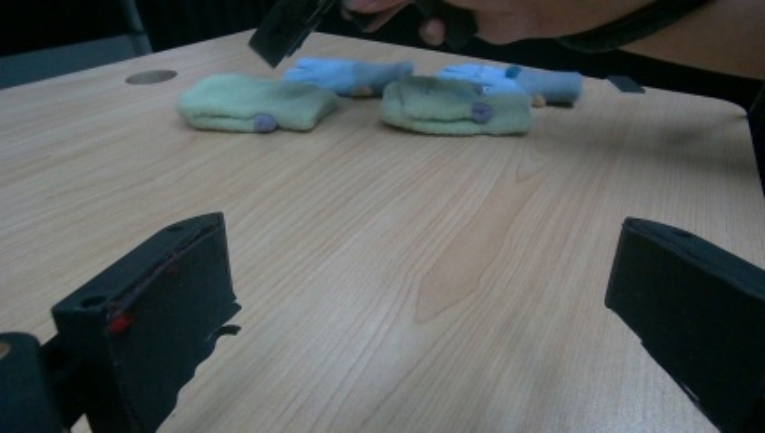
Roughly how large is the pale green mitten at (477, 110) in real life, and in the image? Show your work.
Physical size ≈ 11.1 cm
Endpoints: (383, 100), (529, 116)
Size in pixels = √((529 − 383)² + (116 − 100)²) = 147 px
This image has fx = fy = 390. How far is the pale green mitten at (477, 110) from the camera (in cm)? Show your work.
Depth = focal length × physical size / size in pixels = 390 × 11.1 / 147 = 29.4 cm
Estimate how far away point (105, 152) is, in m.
0.27
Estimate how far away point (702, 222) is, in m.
0.21
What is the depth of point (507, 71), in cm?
37.5
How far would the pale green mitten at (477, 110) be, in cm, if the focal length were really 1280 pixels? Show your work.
Depth = focal length × physical size / size in pixels = 1280 × 11.1 / 147 = 96.7 cm
